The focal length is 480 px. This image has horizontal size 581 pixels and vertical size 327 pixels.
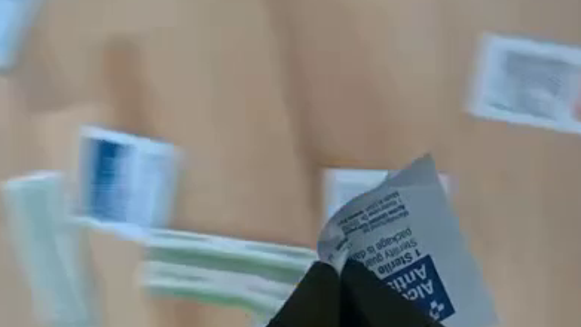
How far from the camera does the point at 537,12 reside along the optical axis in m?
0.188

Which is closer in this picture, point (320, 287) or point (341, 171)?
point (320, 287)

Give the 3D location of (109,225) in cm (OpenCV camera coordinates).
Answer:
(-9.0, 3.1, 23.9)

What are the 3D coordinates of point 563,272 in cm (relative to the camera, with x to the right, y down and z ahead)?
(11.2, 4.5, 19.2)

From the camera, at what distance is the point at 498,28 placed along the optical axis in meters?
0.191

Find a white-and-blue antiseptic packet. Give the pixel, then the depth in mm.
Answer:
[415,253], 112 mm

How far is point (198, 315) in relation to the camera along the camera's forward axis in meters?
0.231

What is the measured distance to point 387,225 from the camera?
11.4 cm

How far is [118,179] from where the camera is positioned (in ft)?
0.772

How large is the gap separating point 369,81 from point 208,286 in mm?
120

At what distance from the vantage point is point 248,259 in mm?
222

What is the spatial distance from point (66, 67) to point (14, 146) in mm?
51

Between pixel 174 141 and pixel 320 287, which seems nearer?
pixel 320 287

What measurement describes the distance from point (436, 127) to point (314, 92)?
53 millimetres

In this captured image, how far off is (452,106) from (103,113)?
0.160 metres

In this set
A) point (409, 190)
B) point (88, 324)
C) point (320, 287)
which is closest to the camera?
point (320, 287)

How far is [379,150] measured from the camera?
20.6cm

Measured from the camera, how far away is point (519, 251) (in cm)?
19.6
